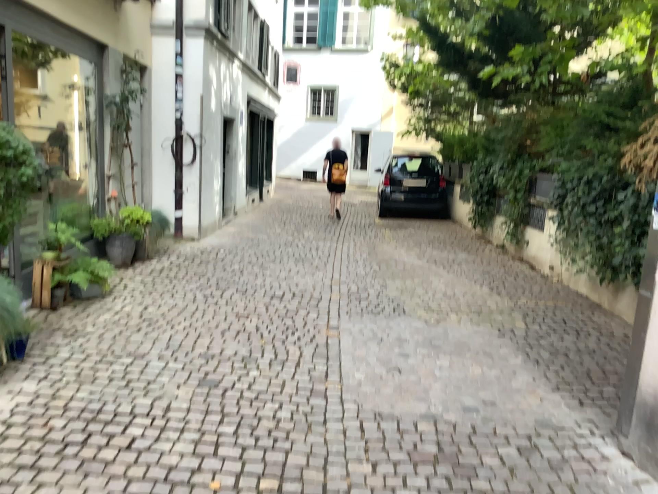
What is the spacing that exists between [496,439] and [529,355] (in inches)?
56.7

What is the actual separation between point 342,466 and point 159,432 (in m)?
0.91

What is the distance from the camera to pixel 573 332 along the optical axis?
4758mm

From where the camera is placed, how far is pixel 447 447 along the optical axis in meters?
2.73

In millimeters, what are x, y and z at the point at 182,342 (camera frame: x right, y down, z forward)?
(-1016, 683, 3922)

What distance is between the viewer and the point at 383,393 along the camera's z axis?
332cm

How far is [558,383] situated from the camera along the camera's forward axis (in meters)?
3.58

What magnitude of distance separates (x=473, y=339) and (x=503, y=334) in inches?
14.0

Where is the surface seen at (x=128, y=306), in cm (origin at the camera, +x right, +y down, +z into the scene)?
(-166, 50, 464)

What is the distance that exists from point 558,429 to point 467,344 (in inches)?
53.1

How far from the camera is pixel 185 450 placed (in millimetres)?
2551

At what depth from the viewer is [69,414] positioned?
2.78 metres

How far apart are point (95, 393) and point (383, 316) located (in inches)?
103

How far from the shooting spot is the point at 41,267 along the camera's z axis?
4.33 meters

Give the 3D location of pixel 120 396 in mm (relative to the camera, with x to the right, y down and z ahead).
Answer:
(-1124, 825, 3020)

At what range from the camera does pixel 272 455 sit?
8.44 feet

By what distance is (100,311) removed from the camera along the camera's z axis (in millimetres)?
4445
